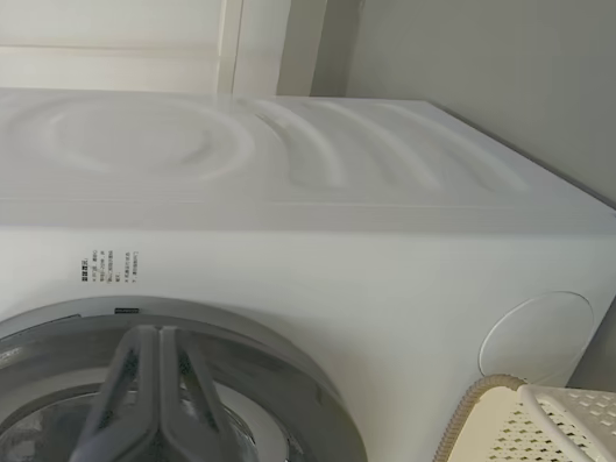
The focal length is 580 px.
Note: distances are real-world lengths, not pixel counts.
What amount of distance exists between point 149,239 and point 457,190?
284 mm

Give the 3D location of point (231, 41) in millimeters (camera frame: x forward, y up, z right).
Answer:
(1088, 358, -143)

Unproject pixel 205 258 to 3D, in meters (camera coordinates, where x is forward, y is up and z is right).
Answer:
(0.436, -0.022, -0.077)

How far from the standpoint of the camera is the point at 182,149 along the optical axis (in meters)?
0.55

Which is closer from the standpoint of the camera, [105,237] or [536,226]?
[105,237]

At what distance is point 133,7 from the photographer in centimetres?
105.9

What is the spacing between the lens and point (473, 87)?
791 mm

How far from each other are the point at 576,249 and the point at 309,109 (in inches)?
12.89

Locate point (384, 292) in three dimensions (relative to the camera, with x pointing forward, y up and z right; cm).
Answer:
(49.8, -5.1, 5.9)

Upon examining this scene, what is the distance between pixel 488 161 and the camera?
2.085 feet

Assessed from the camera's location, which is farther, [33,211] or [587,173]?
[587,173]

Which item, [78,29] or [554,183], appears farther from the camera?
[78,29]

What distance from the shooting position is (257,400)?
469mm

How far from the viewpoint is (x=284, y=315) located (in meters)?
0.48

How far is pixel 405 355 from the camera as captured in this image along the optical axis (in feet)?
1.77

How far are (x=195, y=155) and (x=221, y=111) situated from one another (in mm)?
148

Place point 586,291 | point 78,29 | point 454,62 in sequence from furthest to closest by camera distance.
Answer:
1. point 78,29
2. point 454,62
3. point 586,291

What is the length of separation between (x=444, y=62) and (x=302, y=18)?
1.225ft

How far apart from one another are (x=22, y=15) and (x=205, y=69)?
14.75 inches

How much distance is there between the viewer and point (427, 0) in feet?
2.90

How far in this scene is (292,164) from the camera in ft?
1.83

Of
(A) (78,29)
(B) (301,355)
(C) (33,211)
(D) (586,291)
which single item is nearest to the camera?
(C) (33,211)

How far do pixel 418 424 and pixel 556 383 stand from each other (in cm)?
12.6
